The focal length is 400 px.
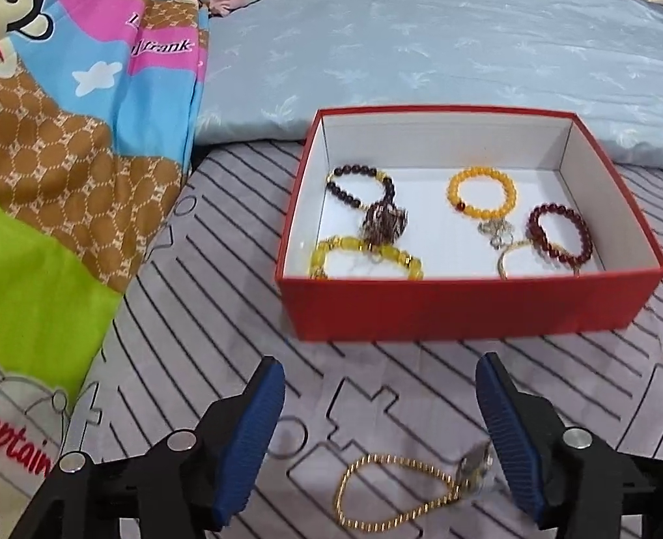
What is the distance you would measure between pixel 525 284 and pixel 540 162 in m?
0.201

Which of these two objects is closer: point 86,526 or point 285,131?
point 86,526

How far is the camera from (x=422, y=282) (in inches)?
7.58

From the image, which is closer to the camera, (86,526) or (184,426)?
(86,526)

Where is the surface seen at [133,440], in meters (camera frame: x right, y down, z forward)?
(-0.128, 0.108, 0.216)

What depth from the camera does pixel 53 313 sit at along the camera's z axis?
0.821ft

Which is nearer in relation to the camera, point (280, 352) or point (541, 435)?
point (541, 435)

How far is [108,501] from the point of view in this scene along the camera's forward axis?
0.064m

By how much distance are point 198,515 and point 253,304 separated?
0.704 ft

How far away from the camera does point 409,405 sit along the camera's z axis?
0.217 meters

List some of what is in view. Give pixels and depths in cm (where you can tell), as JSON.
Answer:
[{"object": "light blue quilt", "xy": [507, 48], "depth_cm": 45.1}, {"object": "gold chain bracelet", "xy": [389, 491]}, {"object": "red box", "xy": [467, 311], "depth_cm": 21.0}]

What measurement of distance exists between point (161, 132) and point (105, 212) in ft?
0.330

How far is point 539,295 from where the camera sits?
19.3cm

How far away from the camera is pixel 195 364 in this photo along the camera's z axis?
9.73 inches

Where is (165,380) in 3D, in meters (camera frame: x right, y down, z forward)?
(-0.111, 0.073, 0.243)

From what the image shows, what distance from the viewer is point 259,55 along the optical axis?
0.489 m

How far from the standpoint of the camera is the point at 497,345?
0.756ft

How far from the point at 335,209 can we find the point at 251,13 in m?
0.584
